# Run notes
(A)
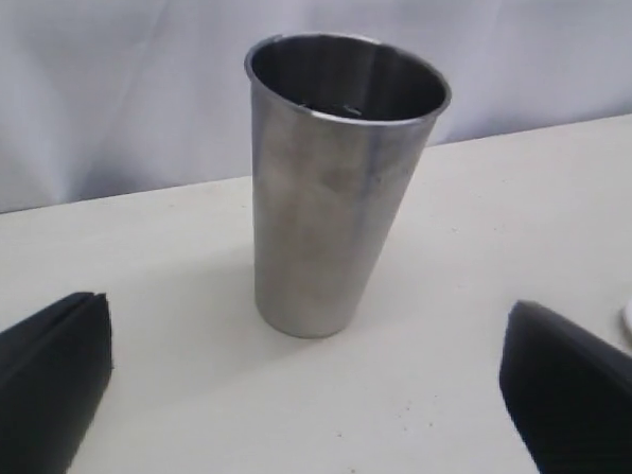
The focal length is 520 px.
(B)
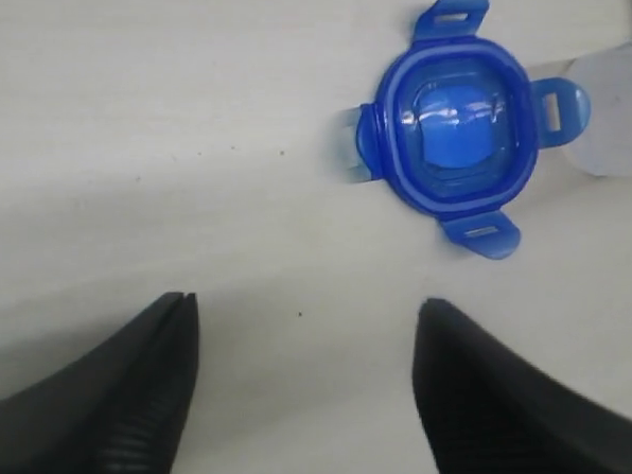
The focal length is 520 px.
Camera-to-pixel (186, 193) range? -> 21.0cm
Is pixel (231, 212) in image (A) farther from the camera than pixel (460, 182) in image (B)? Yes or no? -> yes
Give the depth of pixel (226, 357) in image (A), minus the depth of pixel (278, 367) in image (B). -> 6.0cm
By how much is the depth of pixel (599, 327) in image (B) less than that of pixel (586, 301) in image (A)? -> 6.9cm
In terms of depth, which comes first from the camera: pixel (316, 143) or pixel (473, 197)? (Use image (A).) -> pixel (316, 143)
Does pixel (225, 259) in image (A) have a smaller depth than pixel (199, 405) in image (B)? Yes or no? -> no
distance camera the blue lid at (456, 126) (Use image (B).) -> 24.7cm
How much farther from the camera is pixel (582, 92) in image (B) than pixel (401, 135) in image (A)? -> 4.6cm
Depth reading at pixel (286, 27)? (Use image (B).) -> 21.9cm
